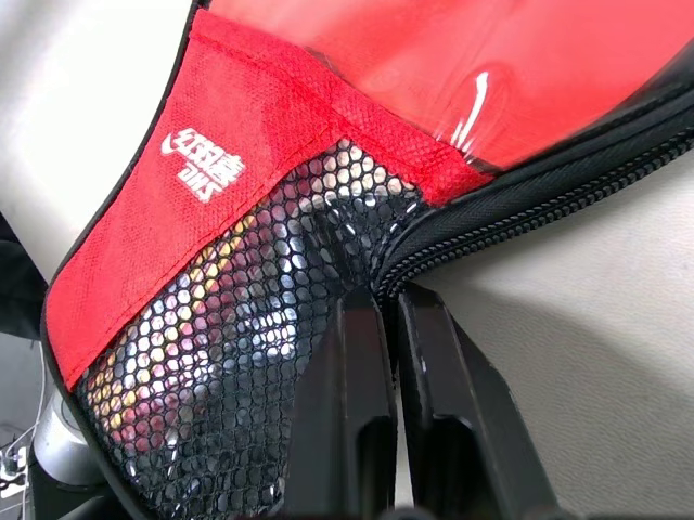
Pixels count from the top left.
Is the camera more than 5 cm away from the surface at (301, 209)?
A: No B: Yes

B

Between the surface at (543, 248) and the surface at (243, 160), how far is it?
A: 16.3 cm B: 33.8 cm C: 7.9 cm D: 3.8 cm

C

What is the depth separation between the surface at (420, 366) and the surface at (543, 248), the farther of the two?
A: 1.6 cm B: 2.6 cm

B

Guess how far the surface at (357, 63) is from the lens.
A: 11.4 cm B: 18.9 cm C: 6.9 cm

A

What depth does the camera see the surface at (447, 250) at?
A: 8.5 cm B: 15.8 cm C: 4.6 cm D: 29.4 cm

A

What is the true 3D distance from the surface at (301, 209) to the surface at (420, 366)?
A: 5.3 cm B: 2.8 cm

A

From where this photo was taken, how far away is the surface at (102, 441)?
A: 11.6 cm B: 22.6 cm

A

